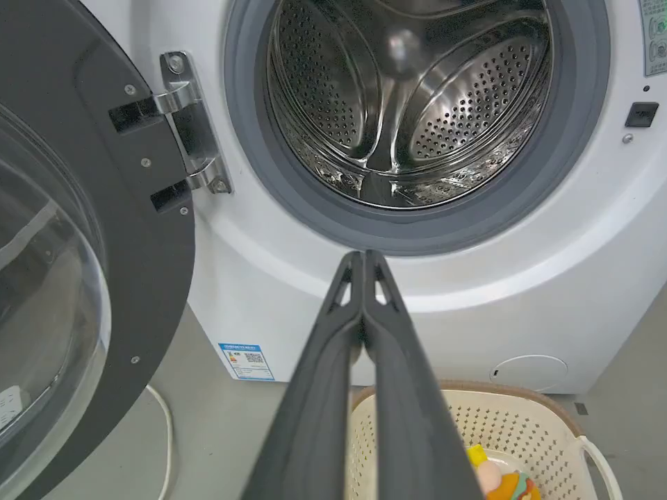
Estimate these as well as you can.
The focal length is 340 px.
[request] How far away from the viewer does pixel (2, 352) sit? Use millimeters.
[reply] About 285 millimeters.
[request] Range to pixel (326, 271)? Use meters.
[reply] 0.45 meters, roughly.
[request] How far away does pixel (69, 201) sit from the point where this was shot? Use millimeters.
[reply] Close to 269 millimeters.
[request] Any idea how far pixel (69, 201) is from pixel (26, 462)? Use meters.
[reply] Just about 0.18 meters.
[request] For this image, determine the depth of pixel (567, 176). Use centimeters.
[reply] I'd estimate 31 centimeters.
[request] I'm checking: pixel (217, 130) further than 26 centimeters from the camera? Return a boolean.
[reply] True
